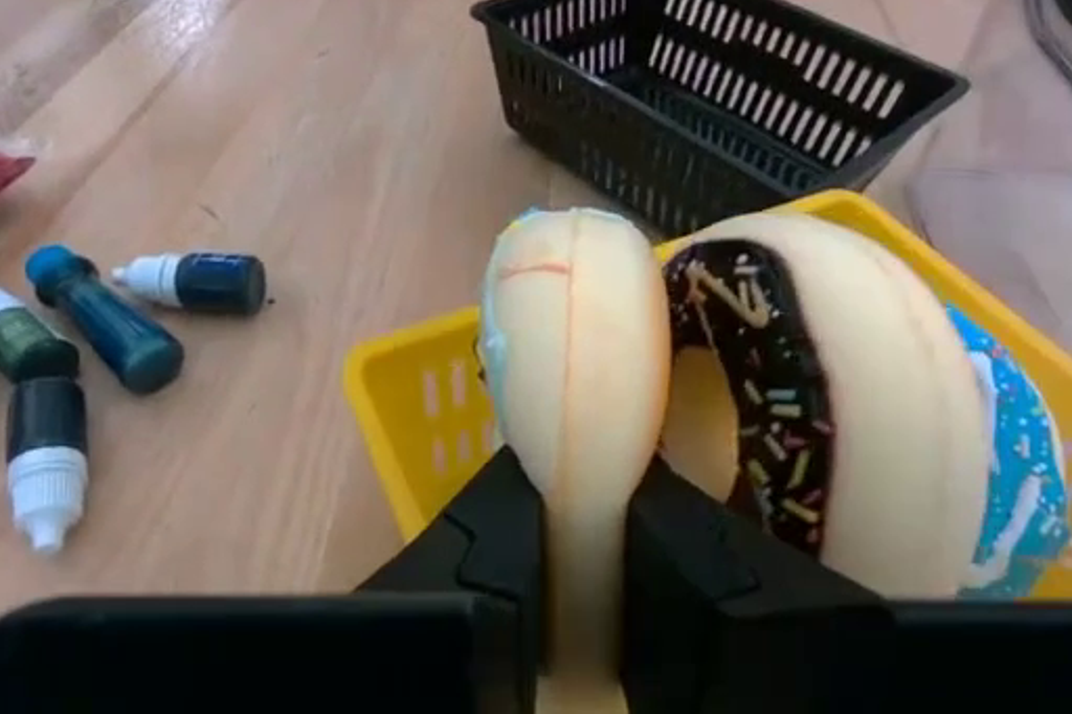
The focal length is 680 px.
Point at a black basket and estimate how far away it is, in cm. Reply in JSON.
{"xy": [729, 91], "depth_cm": 30.5}
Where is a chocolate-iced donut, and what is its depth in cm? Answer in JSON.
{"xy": [819, 411], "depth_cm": 9.3}
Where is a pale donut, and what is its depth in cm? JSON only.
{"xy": [578, 369], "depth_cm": 8.4}
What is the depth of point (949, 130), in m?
0.352
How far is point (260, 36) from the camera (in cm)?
38.8
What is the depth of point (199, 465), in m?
0.201
